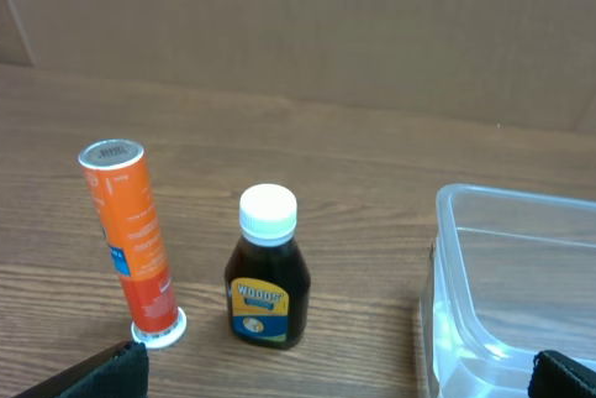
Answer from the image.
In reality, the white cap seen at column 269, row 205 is 2.8 cm wide.
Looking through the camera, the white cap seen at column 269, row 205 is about 20.5 cm away.
